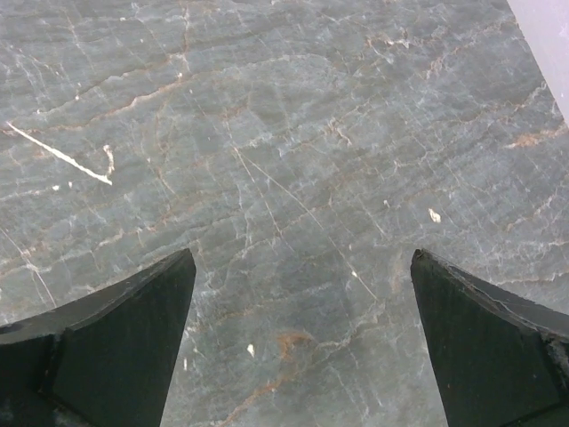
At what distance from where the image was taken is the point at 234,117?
9.91 inches

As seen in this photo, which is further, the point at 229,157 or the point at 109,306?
the point at 229,157

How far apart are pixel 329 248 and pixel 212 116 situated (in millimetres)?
112

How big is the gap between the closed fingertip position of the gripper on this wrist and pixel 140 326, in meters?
0.07

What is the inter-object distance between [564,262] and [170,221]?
260mm

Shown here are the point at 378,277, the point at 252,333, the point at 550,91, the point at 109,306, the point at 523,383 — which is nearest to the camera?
the point at 523,383

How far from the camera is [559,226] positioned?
26.2 centimetres

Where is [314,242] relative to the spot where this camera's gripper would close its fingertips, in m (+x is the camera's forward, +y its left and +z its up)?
(0.079, -0.011, 0.000)

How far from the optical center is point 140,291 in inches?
4.07

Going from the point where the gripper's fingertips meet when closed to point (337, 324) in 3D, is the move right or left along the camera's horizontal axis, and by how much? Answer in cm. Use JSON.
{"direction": "right", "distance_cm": 2.3}

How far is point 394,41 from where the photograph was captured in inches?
11.92

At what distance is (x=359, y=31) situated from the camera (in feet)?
0.99

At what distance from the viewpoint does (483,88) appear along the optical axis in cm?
30.1

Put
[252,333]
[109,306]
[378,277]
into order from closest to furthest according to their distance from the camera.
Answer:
[109,306]
[252,333]
[378,277]

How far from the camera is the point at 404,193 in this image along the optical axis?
251mm

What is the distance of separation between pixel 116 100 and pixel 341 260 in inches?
6.69

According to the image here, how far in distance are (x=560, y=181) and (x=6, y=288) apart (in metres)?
0.36

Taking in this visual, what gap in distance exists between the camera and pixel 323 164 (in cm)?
24.9

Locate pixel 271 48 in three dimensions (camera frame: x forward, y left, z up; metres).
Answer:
(0.279, 0.009, 0.119)

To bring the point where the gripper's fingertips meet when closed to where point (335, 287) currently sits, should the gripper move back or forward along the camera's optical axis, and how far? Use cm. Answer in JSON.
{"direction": "forward", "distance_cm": 7.1}

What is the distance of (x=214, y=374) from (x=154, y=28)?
0.749 ft

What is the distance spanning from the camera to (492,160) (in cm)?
27.5

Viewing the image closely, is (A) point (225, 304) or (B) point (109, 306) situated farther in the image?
(A) point (225, 304)

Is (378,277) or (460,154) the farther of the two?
(460,154)

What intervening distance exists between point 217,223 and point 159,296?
10.9 cm

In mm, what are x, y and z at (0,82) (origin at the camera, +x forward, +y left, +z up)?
(235, 167, 78)

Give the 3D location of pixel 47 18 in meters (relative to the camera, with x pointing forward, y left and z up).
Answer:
(0.257, 0.154, 0.127)
